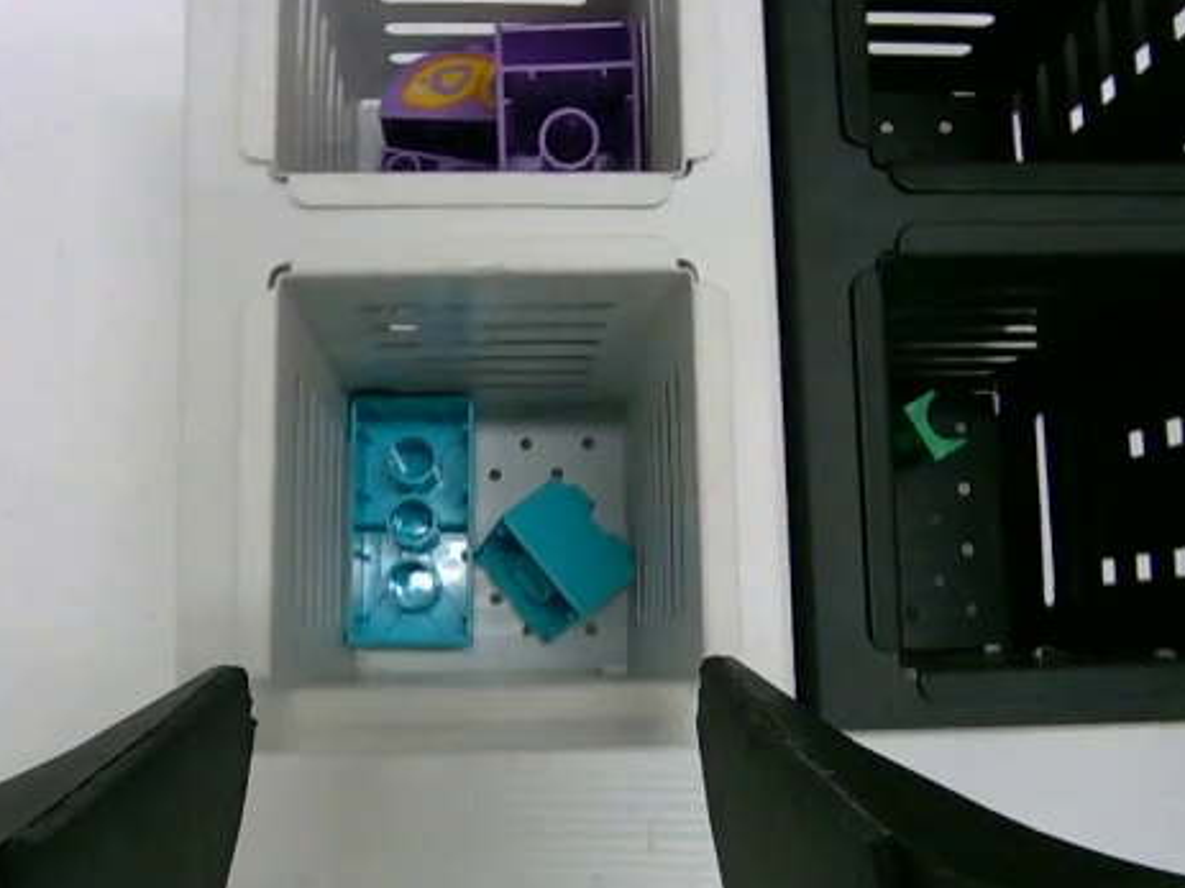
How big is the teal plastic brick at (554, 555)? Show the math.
Physical span: about 3.2 cm
Opposite edges: (514, 506), (597, 608)
Span in the image = sqrt((597 - 514)^2 + (608 - 506)^2) = 132 px
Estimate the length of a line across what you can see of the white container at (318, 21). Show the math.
Physical span: about 8.6 cm
Opposite edges: (241, 69), (715, 69)
Span in the image = 715 - 241 = 474 px
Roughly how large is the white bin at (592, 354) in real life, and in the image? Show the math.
Physical span: about 8.6 cm
Opposite edges: (239, 491), (733, 491)
Span in the image = 733 - 239 = 494 px
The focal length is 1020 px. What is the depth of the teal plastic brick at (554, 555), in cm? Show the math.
Depth = focal length * physical span / span in the image = 1020 * 3.2 / 132 = 24.7 cm
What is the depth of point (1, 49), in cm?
31.7
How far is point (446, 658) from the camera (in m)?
0.276
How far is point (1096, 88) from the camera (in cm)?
23.9
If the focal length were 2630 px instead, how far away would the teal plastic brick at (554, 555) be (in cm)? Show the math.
Depth = focal length * physical span / span in the image = 2630 * 3.2 / 132 = 63.8 cm
